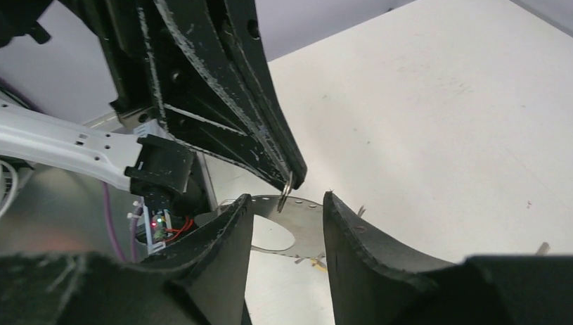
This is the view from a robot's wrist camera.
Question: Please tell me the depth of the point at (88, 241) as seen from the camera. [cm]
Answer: About 51.5 cm.

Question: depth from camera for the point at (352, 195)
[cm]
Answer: 46.4 cm from the camera.

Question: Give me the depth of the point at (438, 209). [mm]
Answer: I'd estimate 428 mm.

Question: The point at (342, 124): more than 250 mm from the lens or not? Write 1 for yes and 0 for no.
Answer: 1

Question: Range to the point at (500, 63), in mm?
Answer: The point at (500, 63) sits about 543 mm away.

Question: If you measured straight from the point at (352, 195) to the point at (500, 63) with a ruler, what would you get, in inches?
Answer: roughly 14.9 in

